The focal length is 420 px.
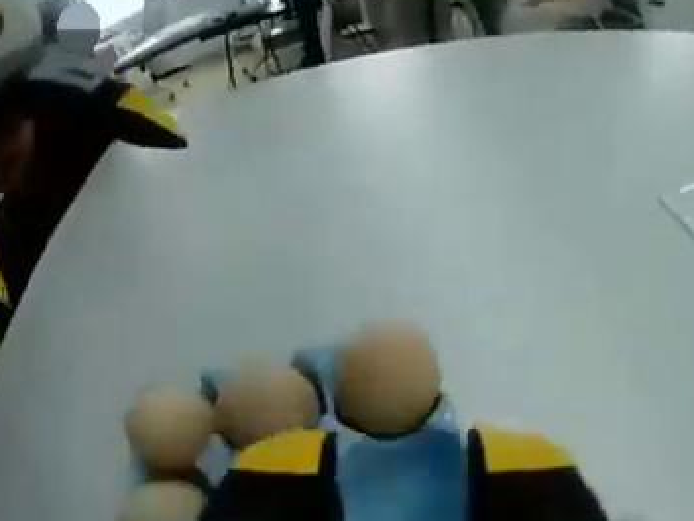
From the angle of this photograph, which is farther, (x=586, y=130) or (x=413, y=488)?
(x=586, y=130)

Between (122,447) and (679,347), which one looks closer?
(679,347)

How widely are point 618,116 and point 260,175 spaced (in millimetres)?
359

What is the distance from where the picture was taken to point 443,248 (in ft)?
0.843

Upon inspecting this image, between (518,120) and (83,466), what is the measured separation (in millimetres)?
447

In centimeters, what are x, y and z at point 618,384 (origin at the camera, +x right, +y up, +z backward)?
(12.9, -6.3, -16.3)

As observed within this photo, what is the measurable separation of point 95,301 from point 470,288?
0.289m

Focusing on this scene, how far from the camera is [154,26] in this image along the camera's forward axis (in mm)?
3268

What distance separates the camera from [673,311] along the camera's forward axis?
0.178 m

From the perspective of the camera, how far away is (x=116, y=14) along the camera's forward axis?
129.56 inches

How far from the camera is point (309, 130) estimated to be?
16.58 inches

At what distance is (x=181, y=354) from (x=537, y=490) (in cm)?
21.9

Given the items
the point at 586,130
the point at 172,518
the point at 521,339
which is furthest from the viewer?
the point at 586,130

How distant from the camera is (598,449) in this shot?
14.5cm

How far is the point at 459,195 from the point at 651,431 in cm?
20.7

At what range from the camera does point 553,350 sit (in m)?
0.187

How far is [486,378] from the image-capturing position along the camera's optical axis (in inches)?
7.37

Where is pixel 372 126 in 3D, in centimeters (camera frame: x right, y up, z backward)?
(2.4, 13.3, -39.7)

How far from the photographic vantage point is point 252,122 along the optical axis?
475 millimetres

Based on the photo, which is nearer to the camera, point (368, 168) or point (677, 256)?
point (677, 256)

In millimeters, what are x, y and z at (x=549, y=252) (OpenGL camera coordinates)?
(124, 4, -233)

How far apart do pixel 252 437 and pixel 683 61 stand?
2.335 ft

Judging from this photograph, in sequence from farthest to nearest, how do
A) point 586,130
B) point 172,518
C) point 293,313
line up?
point 586,130 → point 293,313 → point 172,518
